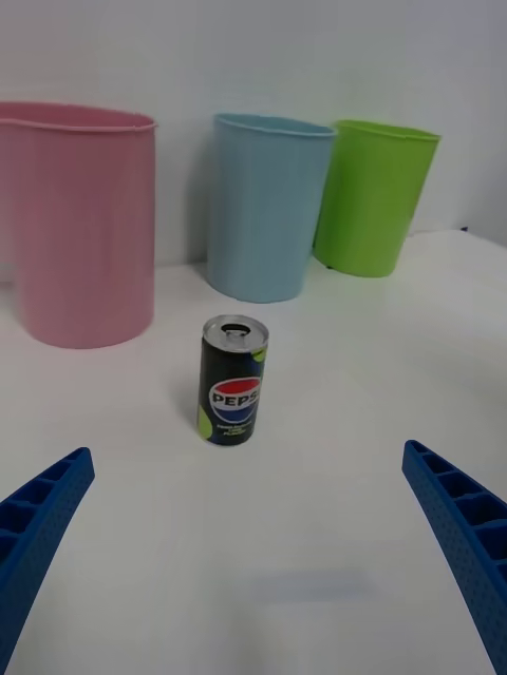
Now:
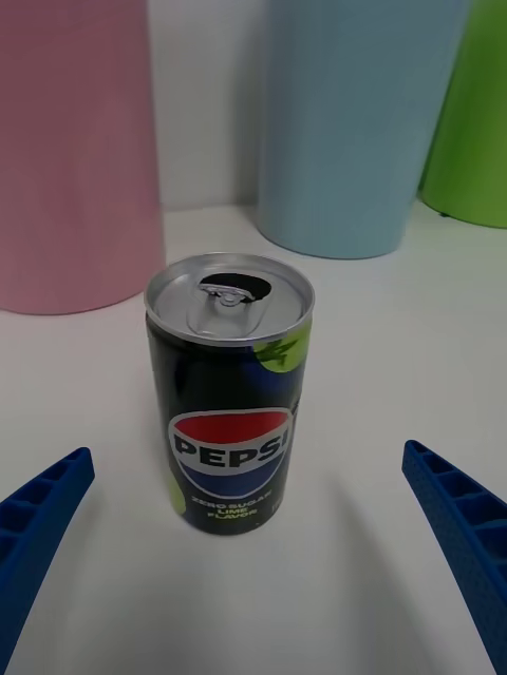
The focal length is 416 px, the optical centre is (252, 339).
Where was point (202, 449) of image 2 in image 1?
[226, 397]
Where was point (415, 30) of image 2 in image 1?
[301, 179]
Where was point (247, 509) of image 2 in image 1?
[241, 429]
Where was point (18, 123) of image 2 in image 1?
[92, 241]
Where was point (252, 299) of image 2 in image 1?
[245, 334]
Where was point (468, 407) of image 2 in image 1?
[341, 383]
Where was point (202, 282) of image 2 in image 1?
[222, 327]
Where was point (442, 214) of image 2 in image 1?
[328, 267]
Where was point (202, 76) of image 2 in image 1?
[166, 181]
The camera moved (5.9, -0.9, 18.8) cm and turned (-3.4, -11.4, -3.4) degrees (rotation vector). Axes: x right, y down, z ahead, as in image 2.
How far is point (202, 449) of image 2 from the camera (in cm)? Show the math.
Same point in image 1: (226, 397)
Lens distortion: small
Corrected for the turn = (226, 397) rotated by (3.4, 11.4, 3.4) degrees = (306, 373)
Disparity in x = 306 - 202 = 104 px
Pixels from centre = 306 - 252 = 54 px
Depth = (focal length * move right - pixels from centre * move ahead) / disparity = (416 * 5.9 - 54 * 18.8) / 104 = (2454.4 - 1015.2) / 104 = 1439.2 / 104 = 13.8 cm
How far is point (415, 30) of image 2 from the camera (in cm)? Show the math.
Same point in image 1: (301, 179)
Lens distortion: too large to triangulate
Depth by eye: about 27.1 cm
